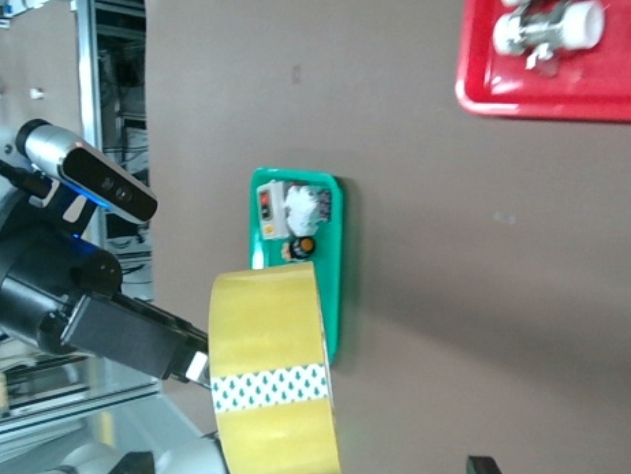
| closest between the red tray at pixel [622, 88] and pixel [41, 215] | pixel [41, 215] |
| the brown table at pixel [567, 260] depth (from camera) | 57.0 centimetres |
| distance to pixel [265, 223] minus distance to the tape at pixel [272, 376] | 72.9 centimetres |
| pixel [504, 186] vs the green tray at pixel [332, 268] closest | pixel [504, 186] |
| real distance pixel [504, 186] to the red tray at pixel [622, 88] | 16.4 centimetres |
